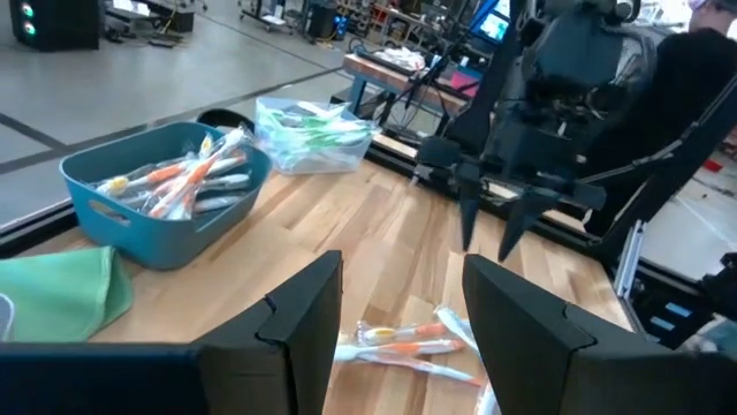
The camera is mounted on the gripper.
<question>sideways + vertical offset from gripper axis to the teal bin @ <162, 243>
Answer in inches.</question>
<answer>You'd move 8.3 inches left and 3.8 inches down.</answer>
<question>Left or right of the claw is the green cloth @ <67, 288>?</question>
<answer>My answer: left.</answer>
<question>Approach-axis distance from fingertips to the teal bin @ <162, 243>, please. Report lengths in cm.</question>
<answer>The teal bin @ <162, 243>: 22.9 centimeters.</answer>
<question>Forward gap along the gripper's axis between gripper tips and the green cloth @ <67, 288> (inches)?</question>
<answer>About 6.8 inches, forward only.</answer>
